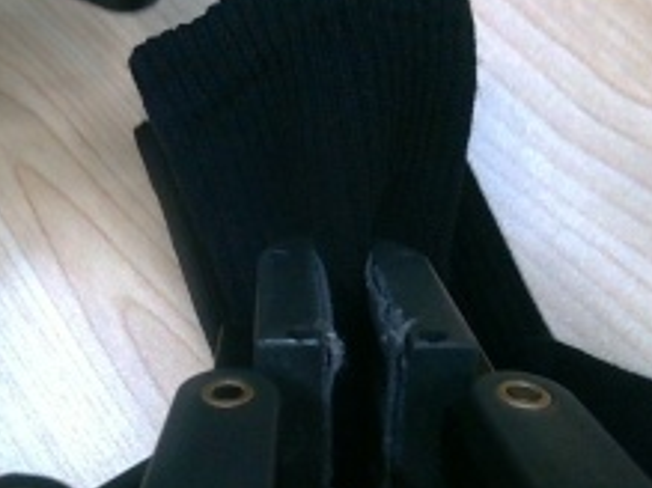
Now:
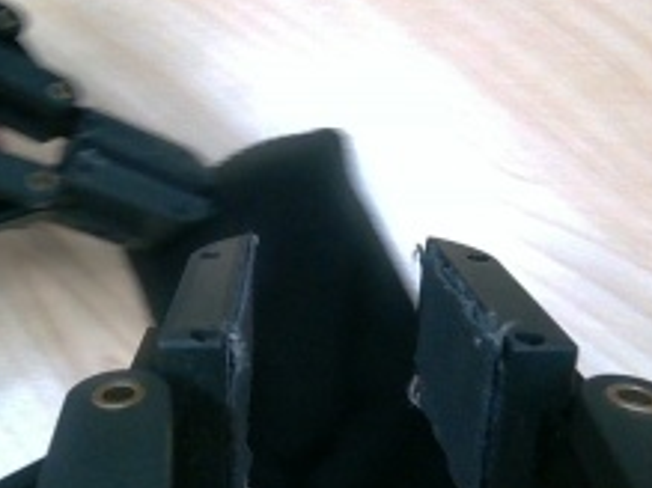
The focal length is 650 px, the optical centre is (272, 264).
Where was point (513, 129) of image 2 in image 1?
[638, 40]
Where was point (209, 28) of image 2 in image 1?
out of view
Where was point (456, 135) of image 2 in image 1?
[566, 45]
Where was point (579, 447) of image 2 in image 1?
on the gripper
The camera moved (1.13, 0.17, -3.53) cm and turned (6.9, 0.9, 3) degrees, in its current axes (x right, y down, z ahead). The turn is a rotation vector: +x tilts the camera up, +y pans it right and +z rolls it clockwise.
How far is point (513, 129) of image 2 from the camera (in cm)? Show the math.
Match in image 1: (638, 40)
Lens distortion: small
Without the rotation = (638, 40) rotated by (-6.9, -0.9, -3) degrees = (603, 108)
Shift in x = 603 - 513 = 90 px
Pixels from centre = 603 - 272 = 331 px
Depth = (focal length * move right - pixels from centre * move ahead) / shift = (650 * 1.13 - 331 * (-3.53)) / 90 = (734.5 - (-1168.43)) / 90 = 1902.93 / 90 = 21.1 cm
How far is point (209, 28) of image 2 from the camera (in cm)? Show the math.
Match in image 1: out of view, so can't triangulate
Depth ≈ 23.7 cm
